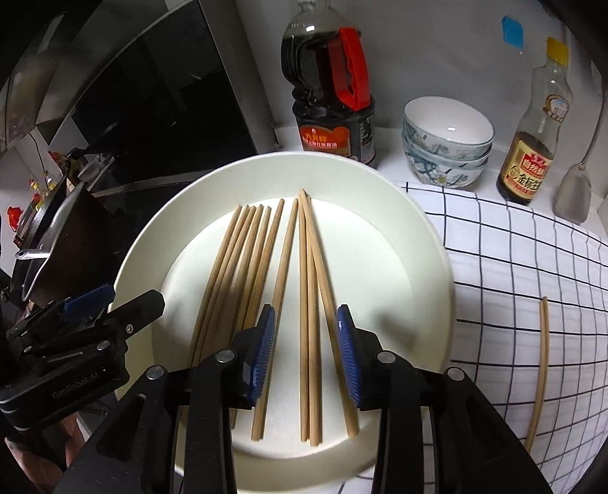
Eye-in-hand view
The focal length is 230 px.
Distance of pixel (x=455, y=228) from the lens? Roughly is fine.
9 inches

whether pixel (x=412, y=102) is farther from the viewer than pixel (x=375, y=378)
yes

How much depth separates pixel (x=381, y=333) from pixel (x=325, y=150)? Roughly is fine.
3 inches

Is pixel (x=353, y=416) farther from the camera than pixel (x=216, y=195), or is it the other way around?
pixel (x=216, y=195)

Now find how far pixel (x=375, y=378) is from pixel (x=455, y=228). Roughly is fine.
9 inches

